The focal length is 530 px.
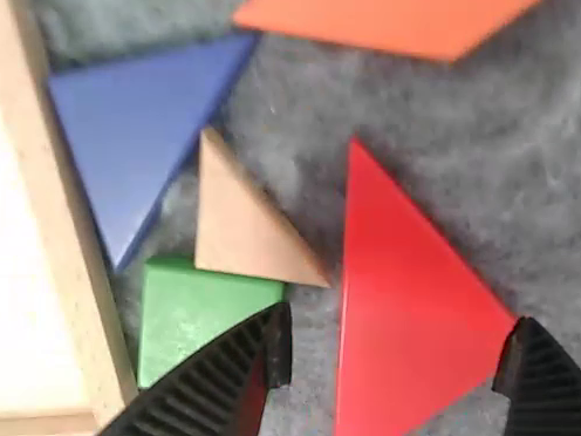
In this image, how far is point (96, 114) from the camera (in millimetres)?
126

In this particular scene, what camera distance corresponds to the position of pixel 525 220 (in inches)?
5.06

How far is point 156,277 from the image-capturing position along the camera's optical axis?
0.447 ft

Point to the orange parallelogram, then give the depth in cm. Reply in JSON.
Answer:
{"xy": [411, 0], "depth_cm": 11.2}

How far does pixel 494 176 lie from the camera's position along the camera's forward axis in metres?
0.126

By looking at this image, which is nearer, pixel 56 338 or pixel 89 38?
pixel 89 38

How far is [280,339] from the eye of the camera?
11.5 centimetres

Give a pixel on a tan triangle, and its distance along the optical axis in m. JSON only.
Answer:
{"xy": [241, 225], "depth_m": 0.130}

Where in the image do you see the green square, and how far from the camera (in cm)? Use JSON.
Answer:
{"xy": [195, 320], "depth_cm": 13.8}

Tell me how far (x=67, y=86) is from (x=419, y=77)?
0.264 ft

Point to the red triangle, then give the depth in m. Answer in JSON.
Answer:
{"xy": [405, 313], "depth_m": 0.134}

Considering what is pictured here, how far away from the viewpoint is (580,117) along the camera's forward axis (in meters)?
0.120

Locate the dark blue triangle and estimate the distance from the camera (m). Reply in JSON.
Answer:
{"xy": [136, 131], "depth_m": 0.126}

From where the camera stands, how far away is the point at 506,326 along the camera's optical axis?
13.2 centimetres

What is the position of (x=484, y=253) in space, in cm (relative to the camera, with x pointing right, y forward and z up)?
(5.0, 13.2, -0.9)

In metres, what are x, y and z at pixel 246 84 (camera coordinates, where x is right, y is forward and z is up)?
(-0.010, 0.127, 0.031)

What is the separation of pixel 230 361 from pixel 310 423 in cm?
6.1

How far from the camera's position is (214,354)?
0.347 ft

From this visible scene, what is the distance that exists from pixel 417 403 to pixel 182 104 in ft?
0.321

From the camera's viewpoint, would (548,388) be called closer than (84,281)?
Yes

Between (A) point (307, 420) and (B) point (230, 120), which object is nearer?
(B) point (230, 120)
